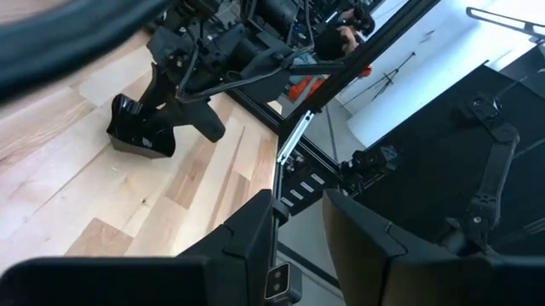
Looking at point [62, 101] and point [397, 212], what sits nearer the lens is point [62, 101].
The distance of point [62, 101] from point [138, 185] is about 15 centimetres.
When point [104, 80] and point [173, 236] are compared by distance to the camera, the closer is point [173, 236].
Comparing point [488, 71] with point [140, 185], the nearer to the camera is point [140, 185].
